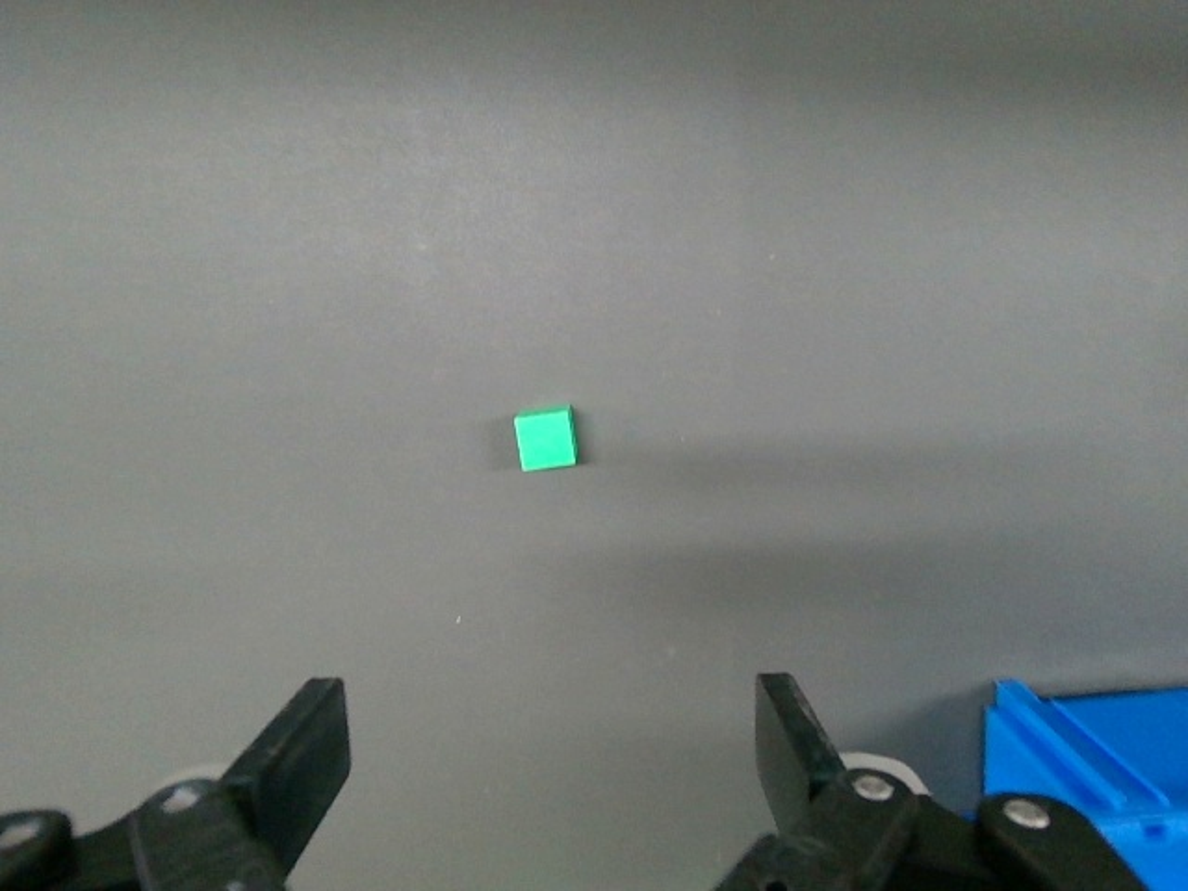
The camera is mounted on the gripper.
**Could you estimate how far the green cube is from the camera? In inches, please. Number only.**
18.5

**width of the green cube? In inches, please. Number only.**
1.4

